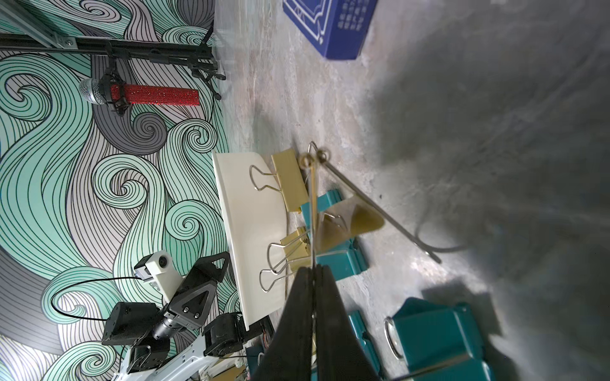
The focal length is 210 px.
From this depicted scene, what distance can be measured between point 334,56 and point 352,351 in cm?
10.6

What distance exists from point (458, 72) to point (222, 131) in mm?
864

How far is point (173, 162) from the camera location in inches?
30.25

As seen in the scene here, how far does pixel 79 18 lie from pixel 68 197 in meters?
0.472

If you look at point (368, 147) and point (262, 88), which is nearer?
point (368, 147)

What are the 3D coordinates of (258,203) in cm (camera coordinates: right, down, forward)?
(-5.7, 1.5, 23.3)

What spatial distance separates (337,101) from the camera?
0.116 m

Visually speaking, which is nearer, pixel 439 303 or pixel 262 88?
pixel 439 303

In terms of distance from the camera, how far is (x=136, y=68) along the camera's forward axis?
655mm

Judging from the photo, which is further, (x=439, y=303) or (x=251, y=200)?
(x=251, y=200)

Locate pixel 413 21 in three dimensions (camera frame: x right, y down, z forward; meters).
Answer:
(0.036, -0.054, 0.074)

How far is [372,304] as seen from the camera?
4.96 inches

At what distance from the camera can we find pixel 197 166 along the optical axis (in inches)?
31.89

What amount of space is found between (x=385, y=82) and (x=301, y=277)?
0.079 metres

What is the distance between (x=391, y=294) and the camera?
0.110 meters

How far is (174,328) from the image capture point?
397 mm

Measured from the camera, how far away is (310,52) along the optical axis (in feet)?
0.430
